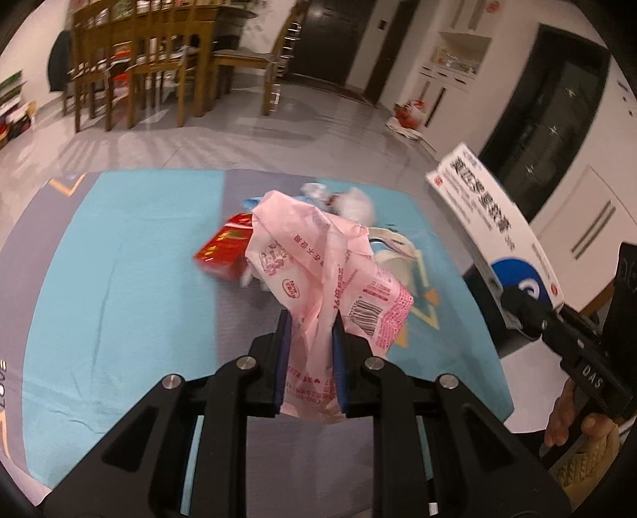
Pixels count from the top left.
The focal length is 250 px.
Could you estimate how far pixel (514, 230) is from the camera?
Around 113 millimetres
More than 190 millimetres between the camera and the pink bag at (319, 255)?
No
Is the distance from the camera to the mat at (119, 259) smaller than the distance from the camera to pixel (429, 335)?
Yes
What's the distance between the mat at (119, 259) and pixel (118, 293)?
Around 49 millimetres
Could you estimate how far pixel (167, 239) is from the camera?
Around 263 millimetres
Between pixel (359, 248) and pixel (399, 138), which is further from where the shot was taken?
Pixel (399, 138)
